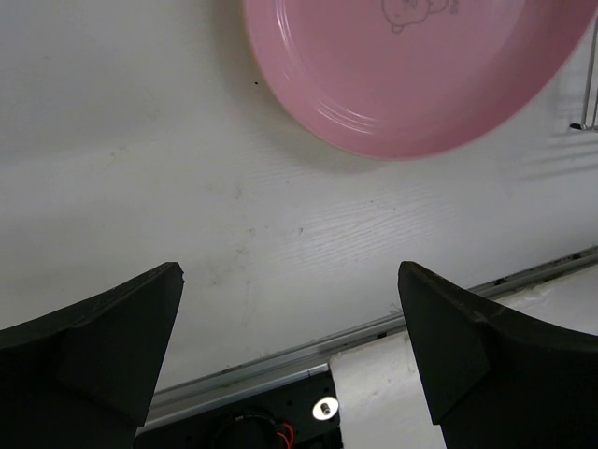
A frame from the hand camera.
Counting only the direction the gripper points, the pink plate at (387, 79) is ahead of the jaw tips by 199 mm.
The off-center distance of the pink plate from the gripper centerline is 76 mm to the right.
